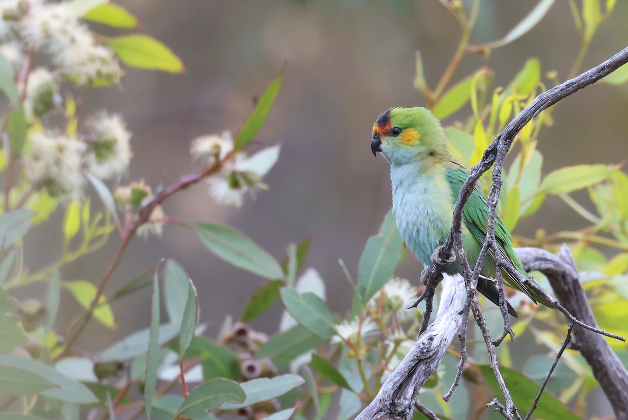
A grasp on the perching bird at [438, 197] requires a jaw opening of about 2.1 inches.
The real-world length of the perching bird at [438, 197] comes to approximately 6.0 inches.
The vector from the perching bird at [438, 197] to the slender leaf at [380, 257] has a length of 2.1 inches.
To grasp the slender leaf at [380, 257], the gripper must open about 0.9 inches.
